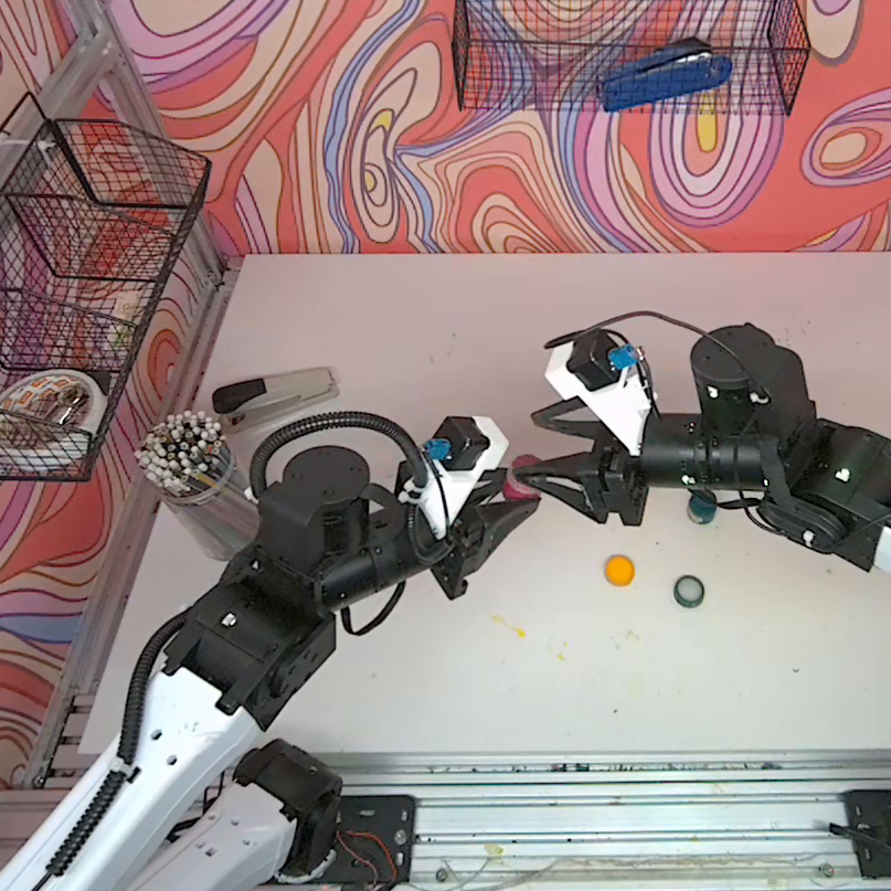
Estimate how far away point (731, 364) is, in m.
0.529
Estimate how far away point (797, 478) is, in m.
0.550
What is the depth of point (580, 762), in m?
0.815
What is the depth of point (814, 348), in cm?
112.3
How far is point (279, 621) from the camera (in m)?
0.528
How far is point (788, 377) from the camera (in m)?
0.516
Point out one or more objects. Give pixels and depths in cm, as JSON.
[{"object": "grey stapler", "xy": [295, 385], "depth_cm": 105.8}]
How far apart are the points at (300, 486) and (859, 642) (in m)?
0.640
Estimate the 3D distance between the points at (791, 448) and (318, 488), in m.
0.313
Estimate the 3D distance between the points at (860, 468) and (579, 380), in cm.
19.4
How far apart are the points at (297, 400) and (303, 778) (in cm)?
50.1
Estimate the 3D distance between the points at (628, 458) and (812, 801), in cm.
45.4
